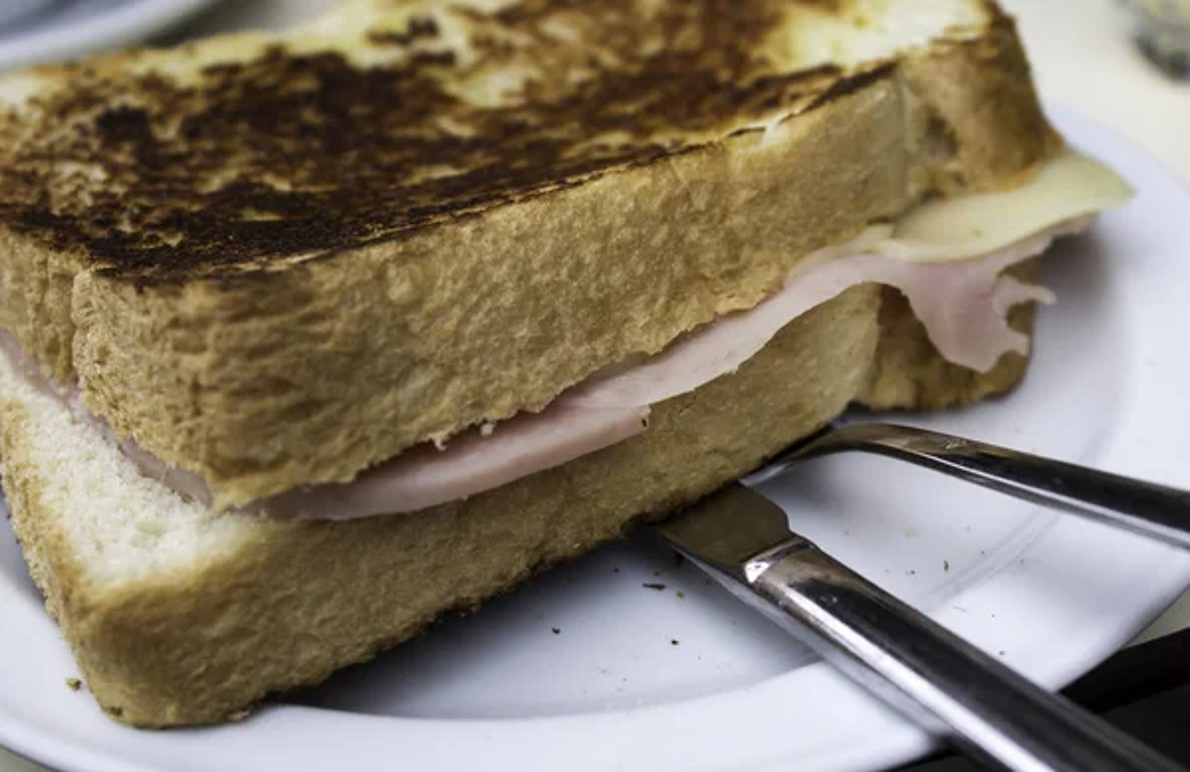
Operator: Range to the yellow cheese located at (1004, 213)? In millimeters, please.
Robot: 251mm, roughly.
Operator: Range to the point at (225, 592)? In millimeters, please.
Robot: 196mm, roughly.
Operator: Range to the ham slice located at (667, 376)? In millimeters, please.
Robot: 217mm, roughly.
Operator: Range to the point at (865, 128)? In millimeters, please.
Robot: 237mm, roughly.
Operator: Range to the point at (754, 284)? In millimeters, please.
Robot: 228mm, roughly.
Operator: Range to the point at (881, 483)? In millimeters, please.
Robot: 236mm, roughly.
